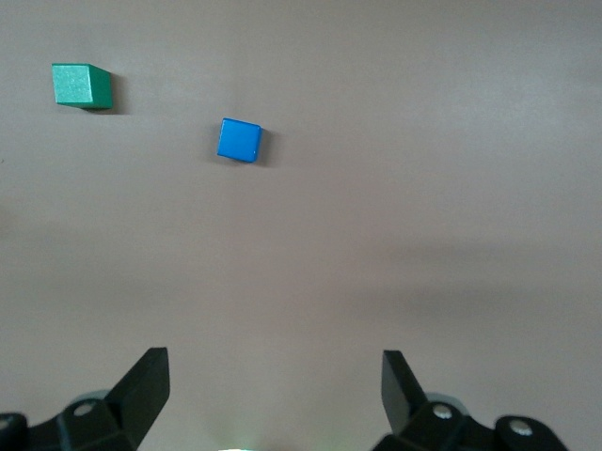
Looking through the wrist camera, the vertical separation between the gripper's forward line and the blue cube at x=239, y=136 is 0.14m up.
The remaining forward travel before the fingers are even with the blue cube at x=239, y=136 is 0.34m.
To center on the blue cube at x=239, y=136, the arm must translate left.
